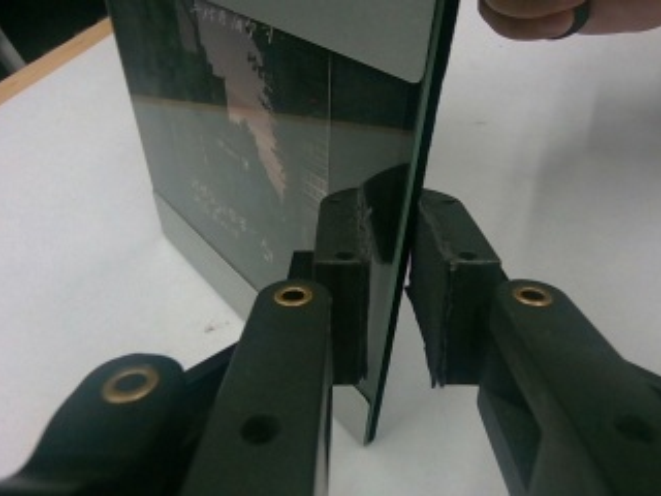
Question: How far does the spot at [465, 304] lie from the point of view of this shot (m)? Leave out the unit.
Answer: 0.079

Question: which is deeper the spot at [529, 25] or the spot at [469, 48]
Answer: spot at [469, 48]

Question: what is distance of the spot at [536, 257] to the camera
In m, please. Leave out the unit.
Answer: 0.202

